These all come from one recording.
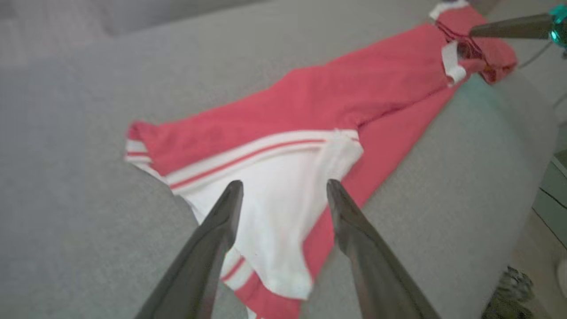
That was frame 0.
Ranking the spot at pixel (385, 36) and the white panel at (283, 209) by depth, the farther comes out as the spot at pixel (385, 36).
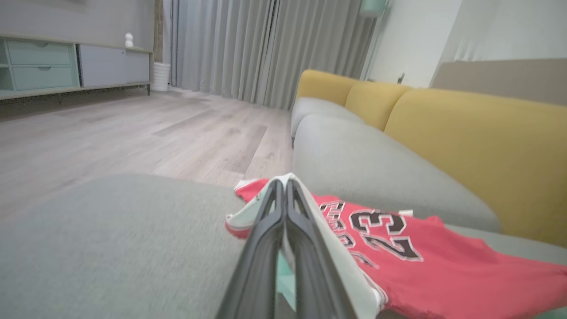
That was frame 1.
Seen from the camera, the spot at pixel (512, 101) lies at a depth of 28.7 inches.
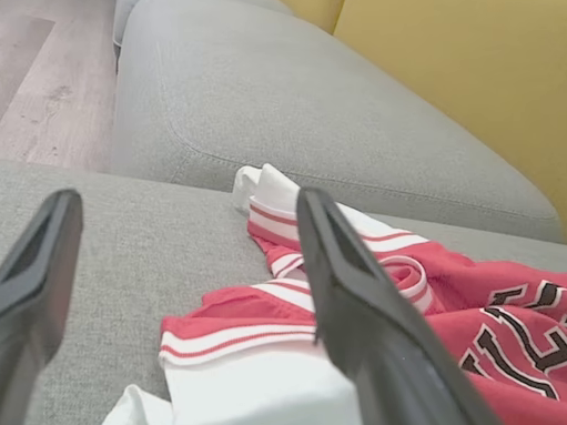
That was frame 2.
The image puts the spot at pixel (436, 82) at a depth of 44.8 inches.
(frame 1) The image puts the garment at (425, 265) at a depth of 10.5 inches.
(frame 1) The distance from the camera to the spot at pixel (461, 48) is 56.1 inches.
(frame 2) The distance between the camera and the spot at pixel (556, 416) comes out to 10.0 inches.
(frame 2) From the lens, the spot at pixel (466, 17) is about 43.2 inches away.
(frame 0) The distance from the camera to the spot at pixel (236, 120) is 8.0 inches.
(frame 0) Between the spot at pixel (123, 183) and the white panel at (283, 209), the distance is 5.0 inches.
